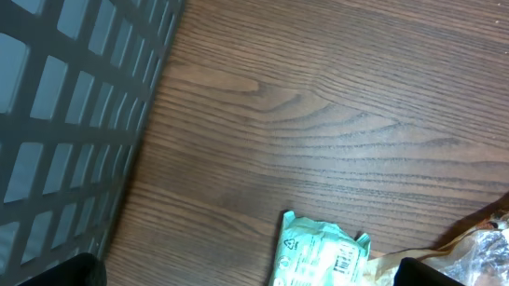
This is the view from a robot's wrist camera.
Please estimate how far the grey basket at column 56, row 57 lies ahead of the gripper tips along its pointing axis.
=> Projected onto the approach axis, the distance from the fingertips to the grey basket comes to 6 centimetres.
Could you tell me how far to the left or right the grey basket is from the fingers?
=> Lining my fingers up with the grey basket takes a sideways move of 8 centimetres left.
Which way, up or down in the wrist camera picture, should the jaws move so they point straight at the grey basket?
=> From the wrist cam's viewpoint, getting the tool on the grey basket means going up.
